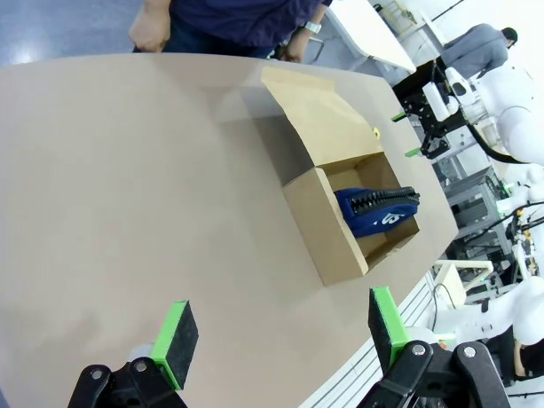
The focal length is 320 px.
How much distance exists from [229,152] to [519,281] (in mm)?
2600

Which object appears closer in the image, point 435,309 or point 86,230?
point 86,230

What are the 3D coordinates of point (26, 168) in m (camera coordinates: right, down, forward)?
(-0.293, -0.044, 0.303)

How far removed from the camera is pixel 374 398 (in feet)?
0.261

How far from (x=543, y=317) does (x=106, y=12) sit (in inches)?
91.66

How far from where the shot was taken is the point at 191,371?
0.342 m

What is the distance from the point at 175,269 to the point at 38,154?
0.227 metres

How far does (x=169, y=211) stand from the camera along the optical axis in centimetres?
40.6

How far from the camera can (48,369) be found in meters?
0.246

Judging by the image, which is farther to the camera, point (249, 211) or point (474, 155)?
point (474, 155)

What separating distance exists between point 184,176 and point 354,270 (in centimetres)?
28.7

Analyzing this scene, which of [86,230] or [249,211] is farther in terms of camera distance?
[249,211]

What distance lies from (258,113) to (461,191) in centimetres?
230.9

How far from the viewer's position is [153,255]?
1.218 feet

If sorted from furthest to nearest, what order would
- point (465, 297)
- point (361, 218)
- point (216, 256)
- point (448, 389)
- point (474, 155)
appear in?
point (474, 155) > point (465, 297) > point (361, 218) > point (216, 256) > point (448, 389)

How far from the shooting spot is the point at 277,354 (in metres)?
0.421

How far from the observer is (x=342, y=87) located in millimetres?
815

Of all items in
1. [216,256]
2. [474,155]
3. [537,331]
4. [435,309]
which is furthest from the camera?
[474,155]

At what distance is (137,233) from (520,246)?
8.854ft

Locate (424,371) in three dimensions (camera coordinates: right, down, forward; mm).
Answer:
(52, 57, 90)

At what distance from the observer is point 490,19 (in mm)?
2757

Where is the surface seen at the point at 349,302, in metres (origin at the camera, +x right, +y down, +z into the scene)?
(0.138, 0.175, 0.545)

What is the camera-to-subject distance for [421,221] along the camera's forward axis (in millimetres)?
818
